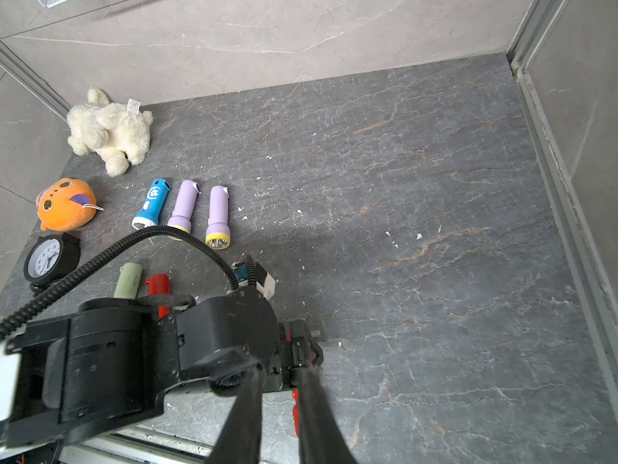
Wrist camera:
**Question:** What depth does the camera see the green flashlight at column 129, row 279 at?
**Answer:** 18.3 in

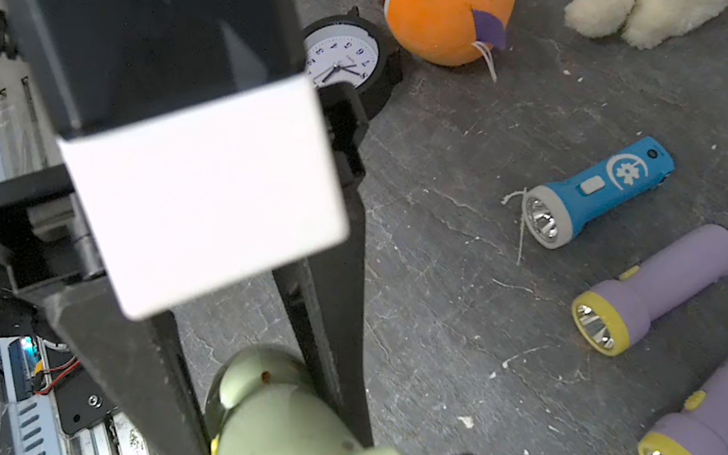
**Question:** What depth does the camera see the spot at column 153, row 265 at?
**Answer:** 2.6 in

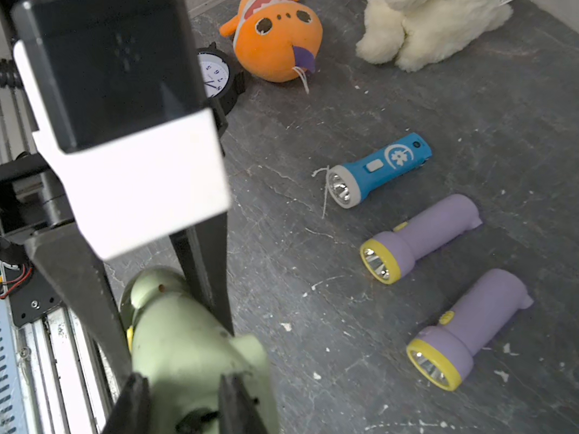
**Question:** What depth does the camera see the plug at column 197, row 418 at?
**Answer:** 4.0 in

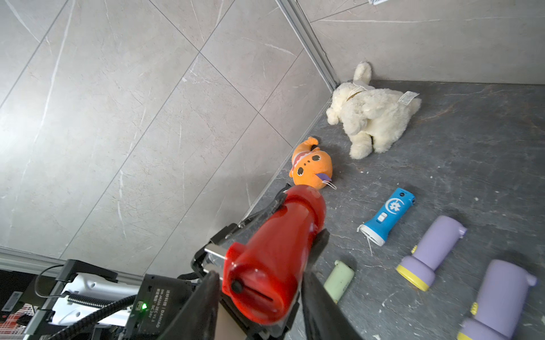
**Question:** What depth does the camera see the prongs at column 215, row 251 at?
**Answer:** 5.9 in

